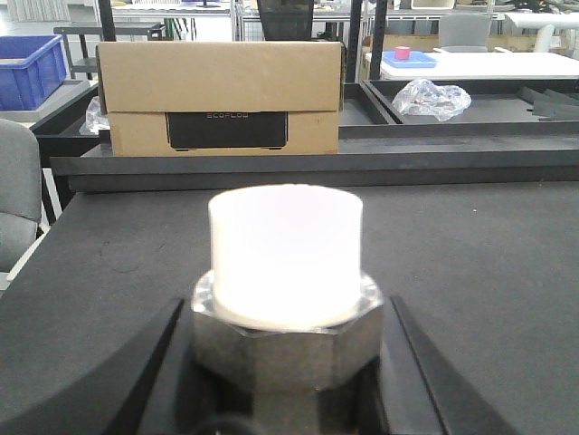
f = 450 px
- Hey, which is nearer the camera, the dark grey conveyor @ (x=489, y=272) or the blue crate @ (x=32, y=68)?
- the dark grey conveyor
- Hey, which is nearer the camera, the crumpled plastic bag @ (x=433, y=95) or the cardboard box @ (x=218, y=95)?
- the cardboard box
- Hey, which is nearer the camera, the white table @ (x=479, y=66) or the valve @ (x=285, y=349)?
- the valve
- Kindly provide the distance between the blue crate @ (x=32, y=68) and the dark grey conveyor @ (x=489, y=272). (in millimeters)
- 1410 millimeters
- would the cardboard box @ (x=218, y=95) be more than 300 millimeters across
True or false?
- false
